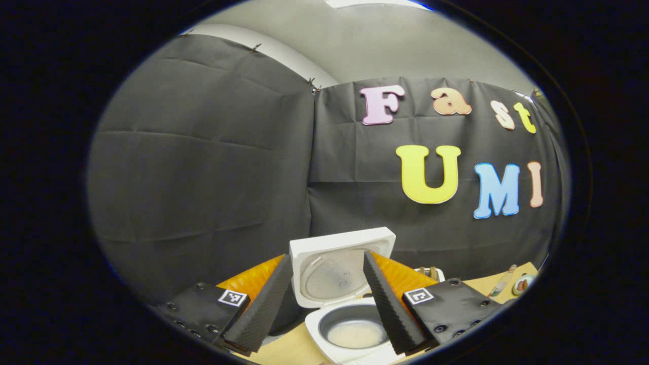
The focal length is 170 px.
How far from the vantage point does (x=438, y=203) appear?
65.7 cm

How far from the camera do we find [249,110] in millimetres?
667

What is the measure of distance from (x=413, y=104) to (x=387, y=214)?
761 millimetres

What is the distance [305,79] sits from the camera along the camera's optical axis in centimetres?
105.9

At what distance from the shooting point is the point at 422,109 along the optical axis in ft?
2.41

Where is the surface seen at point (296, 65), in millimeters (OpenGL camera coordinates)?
(-355, 1690, -1471)

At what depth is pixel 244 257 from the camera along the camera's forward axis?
0.61 m

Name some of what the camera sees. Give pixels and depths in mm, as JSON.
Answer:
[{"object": "white rice cooker", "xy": [350, 303], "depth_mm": 350}]

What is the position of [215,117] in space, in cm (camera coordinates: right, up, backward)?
(-47.2, 32.9, -51.8)

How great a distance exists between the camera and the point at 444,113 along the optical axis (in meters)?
0.66

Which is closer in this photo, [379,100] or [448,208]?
[448,208]

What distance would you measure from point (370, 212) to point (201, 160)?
830mm

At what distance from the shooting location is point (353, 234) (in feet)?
1.02

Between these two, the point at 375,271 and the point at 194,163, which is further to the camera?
the point at 194,163

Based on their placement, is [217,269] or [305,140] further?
[305,140]

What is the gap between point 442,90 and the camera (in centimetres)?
65.2

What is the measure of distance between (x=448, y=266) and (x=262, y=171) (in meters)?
1.14

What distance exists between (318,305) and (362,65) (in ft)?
9.63
